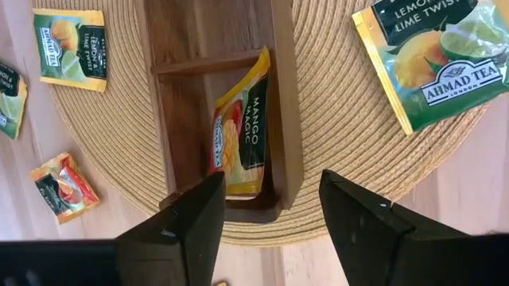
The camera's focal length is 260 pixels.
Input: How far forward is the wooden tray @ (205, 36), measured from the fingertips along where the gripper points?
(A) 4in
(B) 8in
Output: A
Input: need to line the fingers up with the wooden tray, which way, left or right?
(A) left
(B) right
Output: A
